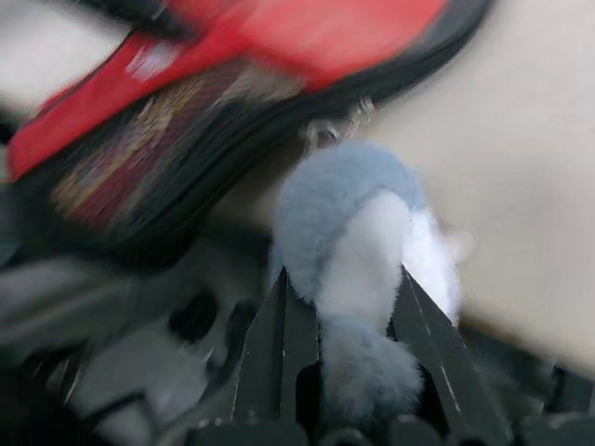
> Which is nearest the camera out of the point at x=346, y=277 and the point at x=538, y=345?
the point at x=346, y=277
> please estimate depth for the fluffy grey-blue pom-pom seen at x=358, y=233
6.9 centimeters
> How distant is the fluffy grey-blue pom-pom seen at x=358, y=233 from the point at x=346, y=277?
0.8 centimeters
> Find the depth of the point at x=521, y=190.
16.5 centimeters
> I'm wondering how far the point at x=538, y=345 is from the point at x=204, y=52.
19.8 centimeters
